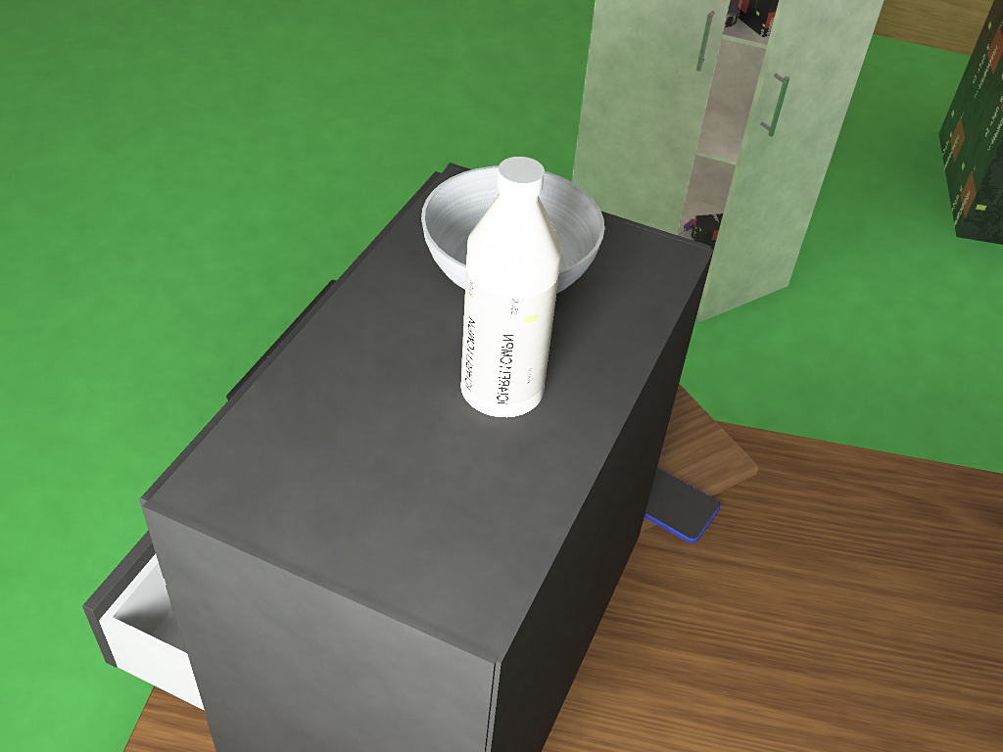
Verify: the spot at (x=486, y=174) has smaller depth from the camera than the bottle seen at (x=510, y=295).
nope

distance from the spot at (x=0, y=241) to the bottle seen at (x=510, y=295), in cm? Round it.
225 centimeters

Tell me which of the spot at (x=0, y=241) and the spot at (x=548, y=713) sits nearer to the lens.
the spot at (x=548, y=713)

